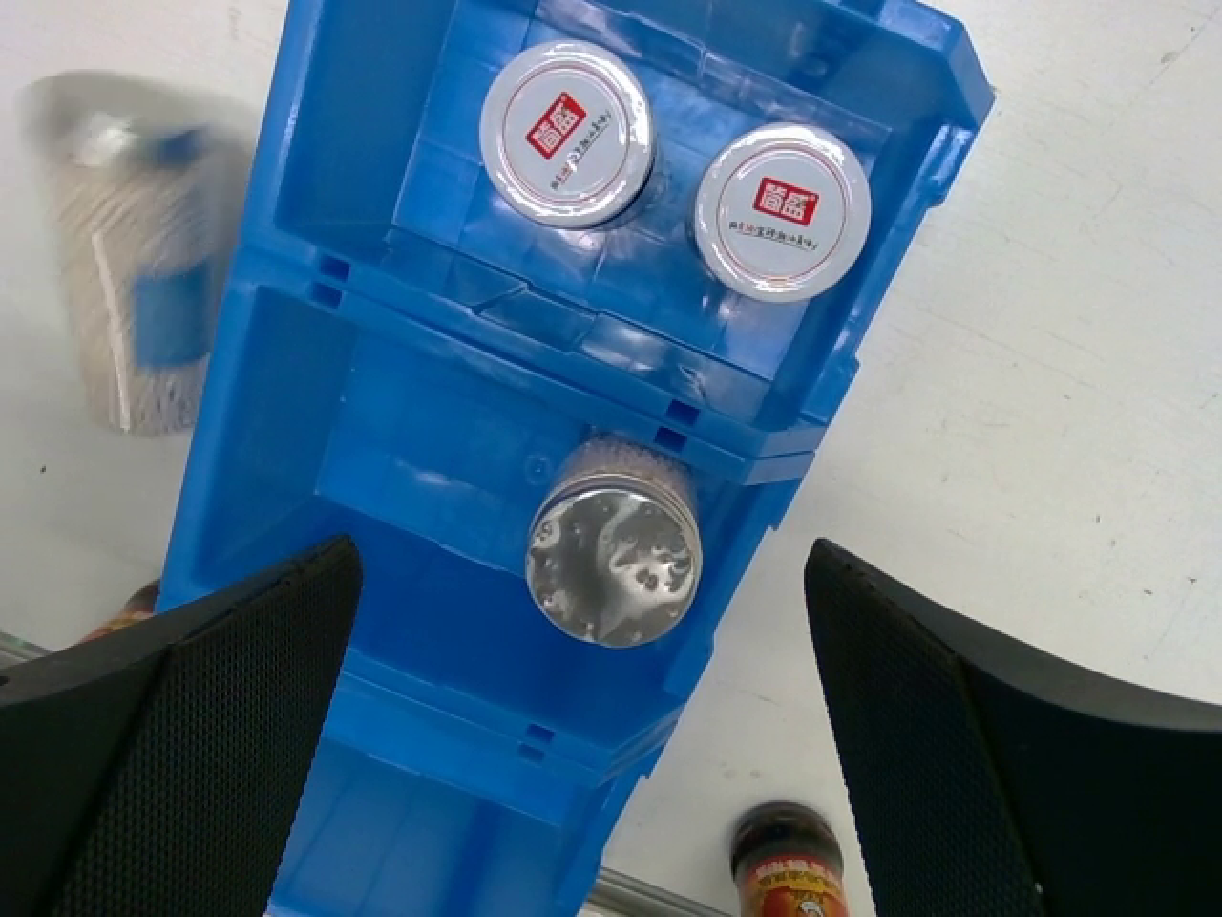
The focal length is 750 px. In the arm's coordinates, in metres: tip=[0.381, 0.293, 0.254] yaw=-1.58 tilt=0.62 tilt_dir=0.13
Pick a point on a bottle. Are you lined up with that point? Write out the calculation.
Bottle: at (783, 199)
Where the gripper would land if lowered straight down: (629, 420)
Error right in the picture ≈ 0.052 m
Error up in the picture ≈ 0.076 m
Picture right, in the arm's axes = (cos(yaw), sin(yaw)) = (cos(-1.58), sin(-1.58)) = (-0.009, -1.000)
Picture up, in the arm's axes = (-sin(yaw), cos(yaw)) = (1.000, -0.009)
Move = error right · picture right + error up · picture up = 0.052 · (-0.009, -1.000) + 0.076 · (1.000, -0.009) = (0.076, -0.053) m
New position = tip + move = (0.381, 0.293) + (0.076, -0.053) = (0.457, 0.240) m
Length of the move = √(0.076² + (-0.053)²) = 0.093 m
Lined up (within 0.02 m)? 0.093 ≥ 0.02, so no
